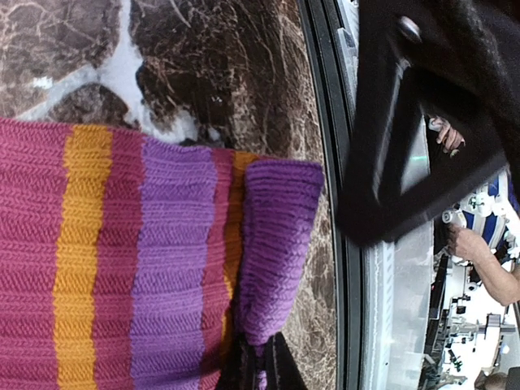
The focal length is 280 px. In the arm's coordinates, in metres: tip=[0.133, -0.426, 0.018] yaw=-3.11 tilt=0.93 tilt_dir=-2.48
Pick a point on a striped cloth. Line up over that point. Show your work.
Striped cloth: at (127, 227)
Where the gripper would land: (253, 341)
Gap right in the image ≈ -0.046 m
Gap up in the image ≈ 0.044 m
Image right, in the arm's axes = (cos(yaw), sin(yaw)) = (cos(-3.11), sin(-3.11)) = (-1.000, -0.032)
Image up, in the arm's axes = (-sin(yaw), cos(yaw)) = (0.032, -1.000)
Move = gap right × image right + gap up × image up = -0.046 × (-1.000, -0.032) + 0.044 × (0.032, -1.000) = (0.047, -0.043) m
New position = tip + move = (0.133, -0.426) + (0.047, -0.043) = (0.180, -0.469) m
Length of the move = √(0.047² + (-0.043)²) = 0.064 m
Already lined up (within 0.02 m)? 0.064 ≥ 0.02, so no
